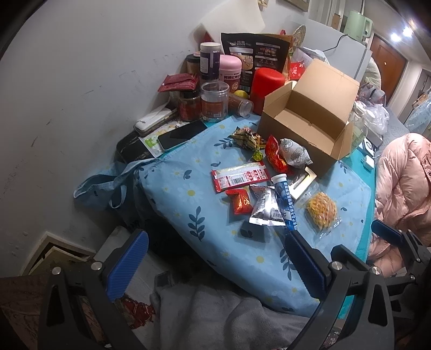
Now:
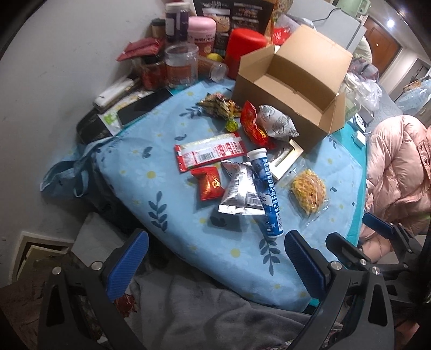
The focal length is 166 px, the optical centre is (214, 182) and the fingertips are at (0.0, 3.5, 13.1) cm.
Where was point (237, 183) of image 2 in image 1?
[264, 200]
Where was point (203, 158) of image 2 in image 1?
[235, 182]
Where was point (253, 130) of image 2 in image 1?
[275, 160]
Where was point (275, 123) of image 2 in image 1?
[293, 153]
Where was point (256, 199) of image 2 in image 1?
[278, 213]
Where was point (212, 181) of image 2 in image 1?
[243, 199]
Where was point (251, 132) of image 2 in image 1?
[274, 161]
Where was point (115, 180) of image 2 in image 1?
[158, 195]
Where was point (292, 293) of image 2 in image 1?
[307, 296]
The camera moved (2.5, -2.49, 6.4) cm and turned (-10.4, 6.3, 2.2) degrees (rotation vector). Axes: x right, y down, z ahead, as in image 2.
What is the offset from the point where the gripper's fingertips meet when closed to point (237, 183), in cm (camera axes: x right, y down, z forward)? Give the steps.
Match in image 1: (264, 200)
Lens distortion: too large to triangulate
Depth by eye ≈ 24.8 cm
Right of the camera = (x − centre x) × depth / focal length = (237 − 214) × 24.8 / 166 = 3.4 cm
Down from the camera = (y − centre y) × depth / focal length = (183 − 182) × 24.8 / 166 = 0.1 cm
From the fingertips = (right, down, depth) − fingertips = (3.4, 0.1, 24.8) − (0.0, 3.5, 13.1) = (3.4, -3.4, 11.7) cm
Would the fingertips close on that exact spot? no
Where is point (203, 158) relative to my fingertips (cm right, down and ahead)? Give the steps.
Match in image 1: (235, 182)
Lens distortion: small
Corrected for the turn = (235, 182) rotated by (10.4, -6.3, -2.2) degrees = (216, 151)
Parallax in x = 216 − 203 = 13 px
Pixels from centre = 216 − 214 = 2 px
Depth = (focal length × move right − pixels from centre × move ahead) / parallax = (166 × 2.5 − 2 × 6.4) / 13 = (415 − 12.8) / 13 = 402.2 / 13 = 30.9 cm
Right of the camera = (x − centre x) × depth / focal length = (203 − 214) × 30.9 / 166 = -2.0 cm
Down from the camera = (y − centre y) × depth / focal length = (158 − 182) × 30.9 / 166 = -4.5 cm
From the fingertips = (right, down, depth) − fingertips = (-2.0, -4.5, 30.9) − (0.0, 3.5, 13.1) = (-2.0, -8.0, 17.8) cm
Would the fingertips close on that exact spot? no
